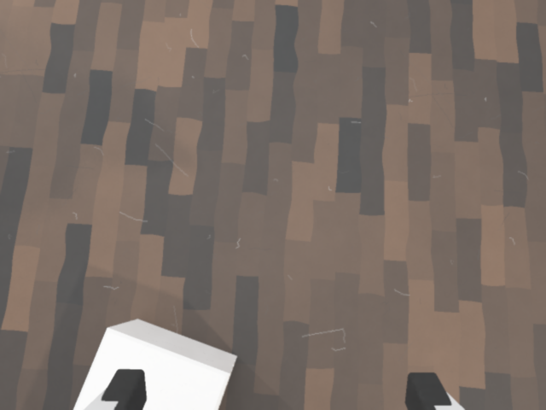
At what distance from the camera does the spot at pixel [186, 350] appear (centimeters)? Estimated at 20.5 centimeters.
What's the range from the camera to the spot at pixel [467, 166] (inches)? The spot at pixel [467, 166] sits about 10.2 inches away.
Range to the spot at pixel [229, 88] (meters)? Somewhere near 0.267 meters.
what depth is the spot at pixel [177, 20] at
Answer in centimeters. 27.5 centimeters or so.
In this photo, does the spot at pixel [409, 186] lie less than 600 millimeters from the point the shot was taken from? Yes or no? Yes
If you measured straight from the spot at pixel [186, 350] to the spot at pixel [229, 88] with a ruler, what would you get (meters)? Around 0.159 meters.
